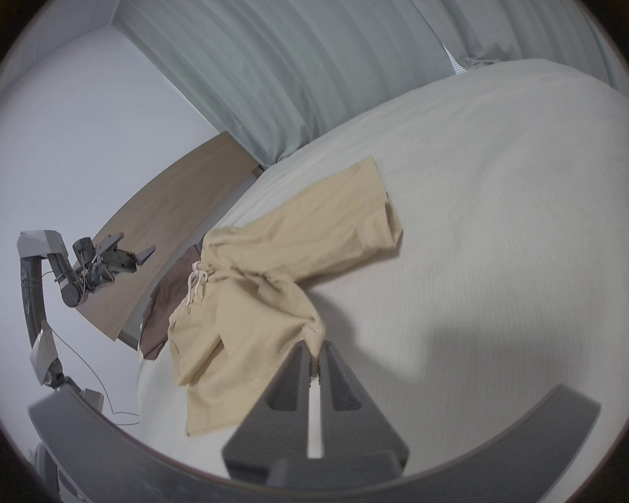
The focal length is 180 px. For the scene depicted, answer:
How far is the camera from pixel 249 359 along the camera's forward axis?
116mm

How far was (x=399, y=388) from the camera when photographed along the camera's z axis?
73mm

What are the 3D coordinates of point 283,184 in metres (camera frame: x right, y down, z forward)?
(-0.102, -0.218, 0.557)

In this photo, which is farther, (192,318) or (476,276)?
(192,318)

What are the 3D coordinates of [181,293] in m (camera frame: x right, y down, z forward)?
(-0.353, 0.114, 0.402)

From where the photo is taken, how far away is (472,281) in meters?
0.081

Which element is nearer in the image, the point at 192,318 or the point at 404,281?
the point at 404,281

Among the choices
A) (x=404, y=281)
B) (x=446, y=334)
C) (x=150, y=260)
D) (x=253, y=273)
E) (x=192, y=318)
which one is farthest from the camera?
(x=150, y=260)

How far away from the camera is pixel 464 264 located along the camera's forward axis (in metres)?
0.089

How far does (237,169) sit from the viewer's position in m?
1.181

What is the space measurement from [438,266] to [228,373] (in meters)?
0.175

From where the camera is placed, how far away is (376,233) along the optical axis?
11.4 centimetres

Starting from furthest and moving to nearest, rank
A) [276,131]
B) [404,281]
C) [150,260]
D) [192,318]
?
1. [276,131]
2. [150,260]
3. [192,318]
4. [404,281]

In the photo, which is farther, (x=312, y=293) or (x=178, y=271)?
(x=178, y=271)

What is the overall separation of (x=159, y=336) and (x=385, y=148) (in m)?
0.665

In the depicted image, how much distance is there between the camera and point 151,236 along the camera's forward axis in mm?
736

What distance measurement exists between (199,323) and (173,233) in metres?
0.850

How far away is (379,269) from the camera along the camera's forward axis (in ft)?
0.431

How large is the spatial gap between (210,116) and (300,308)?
5.300 feet

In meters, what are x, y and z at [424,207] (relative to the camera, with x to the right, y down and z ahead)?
(0.096, -0.038, 0.139)

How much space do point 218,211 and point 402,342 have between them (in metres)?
1.232

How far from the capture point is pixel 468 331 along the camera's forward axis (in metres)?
0.068

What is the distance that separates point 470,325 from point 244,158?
151.6 centimetres
